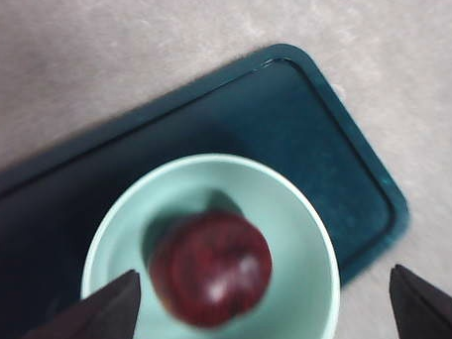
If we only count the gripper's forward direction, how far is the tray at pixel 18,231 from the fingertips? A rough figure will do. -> 4 inches
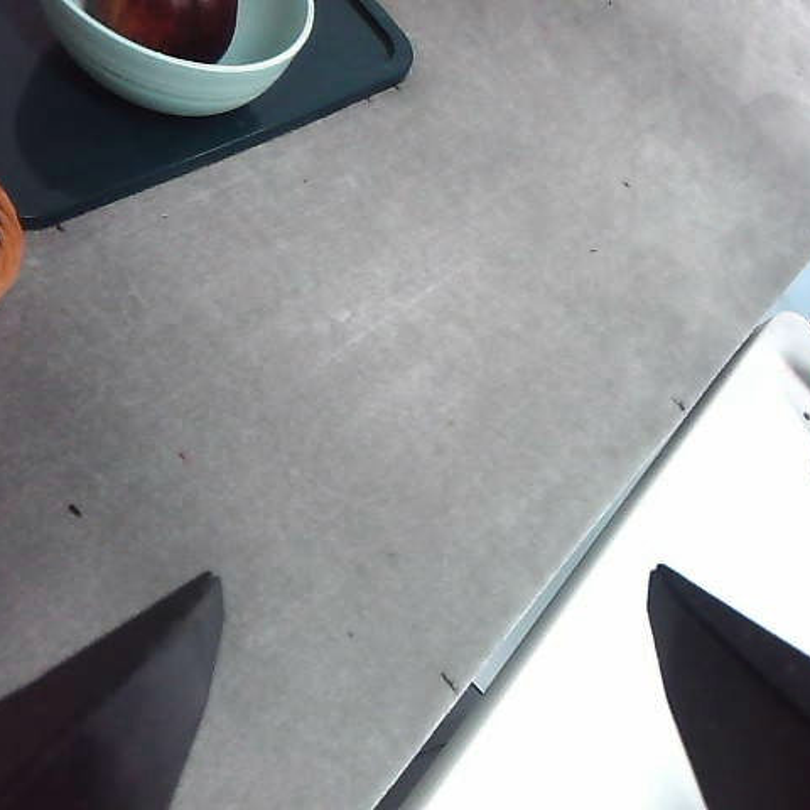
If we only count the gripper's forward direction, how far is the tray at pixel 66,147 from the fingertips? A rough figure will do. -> 10 inches
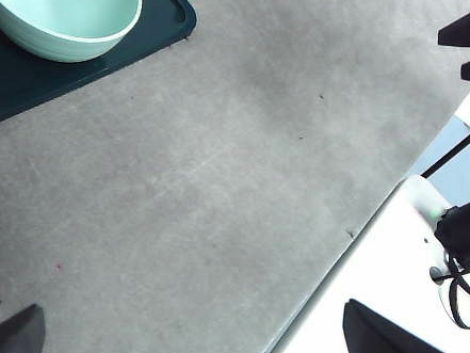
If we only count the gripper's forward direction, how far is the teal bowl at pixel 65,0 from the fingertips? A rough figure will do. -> 13 inches
